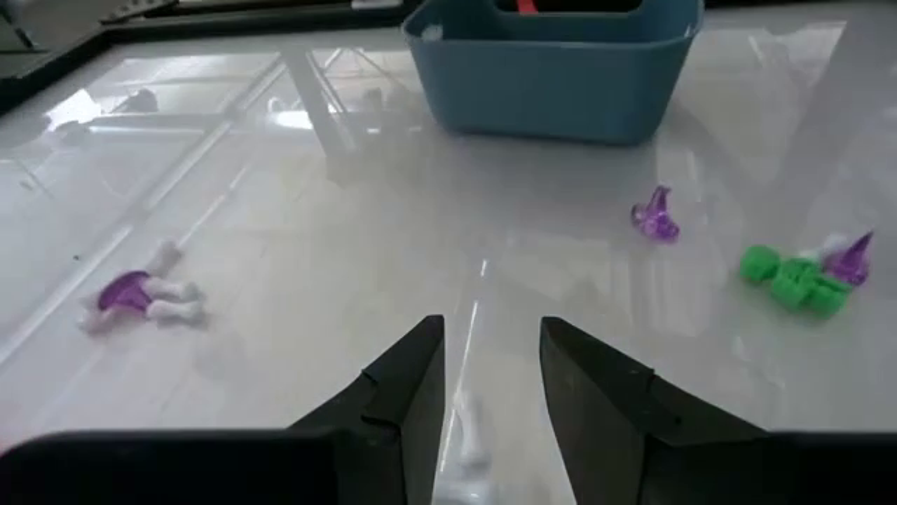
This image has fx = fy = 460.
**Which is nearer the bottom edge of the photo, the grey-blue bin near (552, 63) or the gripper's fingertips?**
The gripper's fingertips are nearer the bottom of the photo than the grey-blue bin near (552, 63).

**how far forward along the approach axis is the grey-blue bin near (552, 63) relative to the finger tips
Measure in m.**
0.144 metres along the approach axis.

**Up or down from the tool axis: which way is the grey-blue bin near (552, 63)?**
Move up.

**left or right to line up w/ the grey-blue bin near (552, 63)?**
My answer: right.

